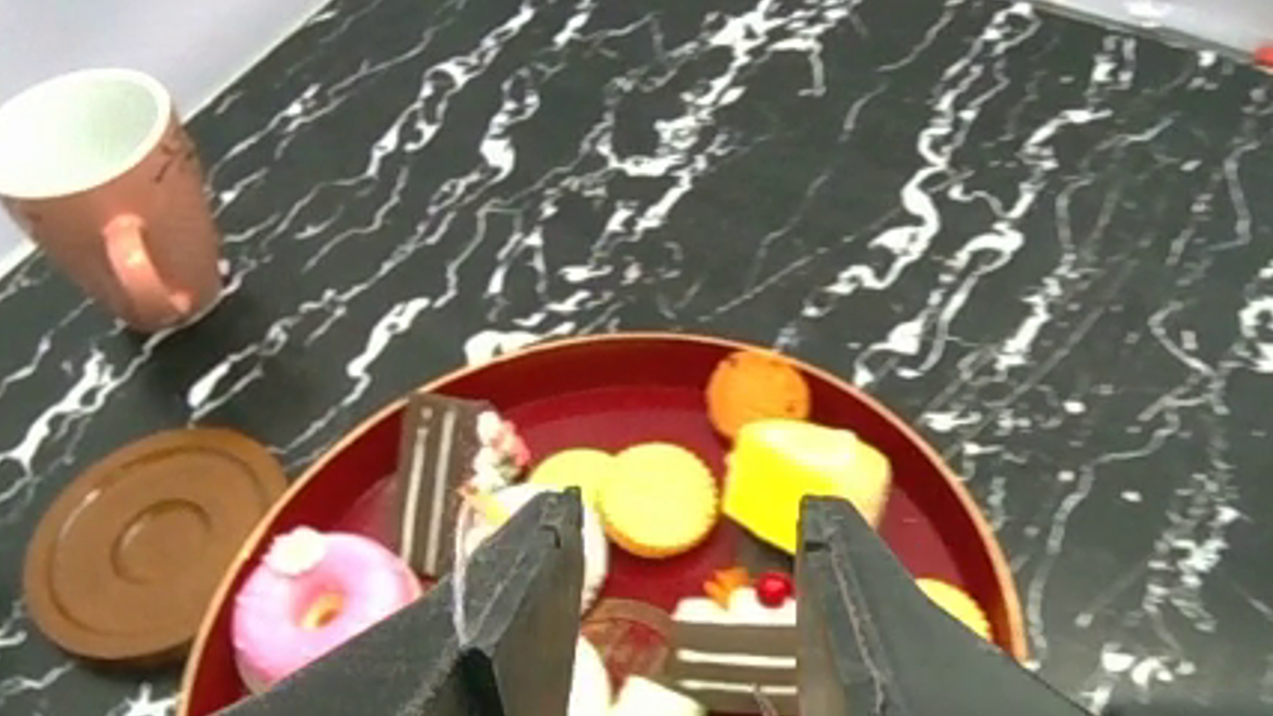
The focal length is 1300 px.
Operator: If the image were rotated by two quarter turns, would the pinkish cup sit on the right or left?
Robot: right
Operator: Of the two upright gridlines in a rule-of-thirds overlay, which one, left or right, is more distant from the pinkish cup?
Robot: right
